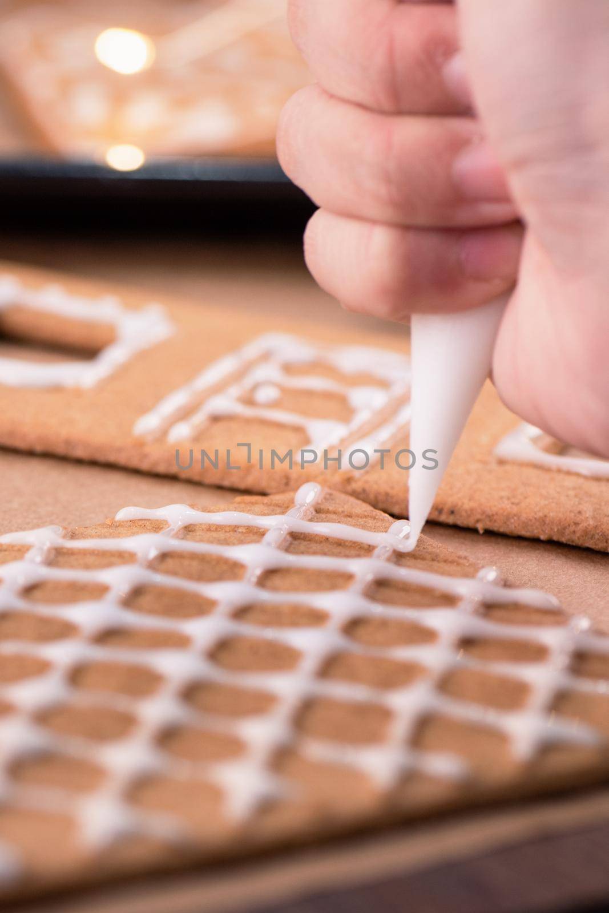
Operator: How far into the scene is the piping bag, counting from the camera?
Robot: roughly 251 mm
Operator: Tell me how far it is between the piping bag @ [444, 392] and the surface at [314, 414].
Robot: roughly 90 mm
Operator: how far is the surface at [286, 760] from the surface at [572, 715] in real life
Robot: roughly 45 mm
